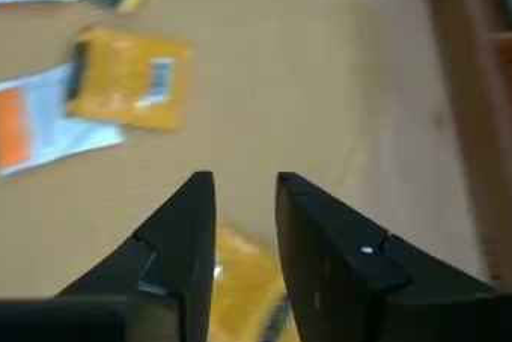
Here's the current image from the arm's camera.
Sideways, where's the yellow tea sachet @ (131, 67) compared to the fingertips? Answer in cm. 6.3 cm to the left
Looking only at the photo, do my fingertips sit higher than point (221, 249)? yes
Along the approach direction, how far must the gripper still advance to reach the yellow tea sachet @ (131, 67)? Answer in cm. 22.8 cm
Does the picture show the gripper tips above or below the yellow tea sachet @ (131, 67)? below
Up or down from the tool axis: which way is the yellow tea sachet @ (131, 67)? down
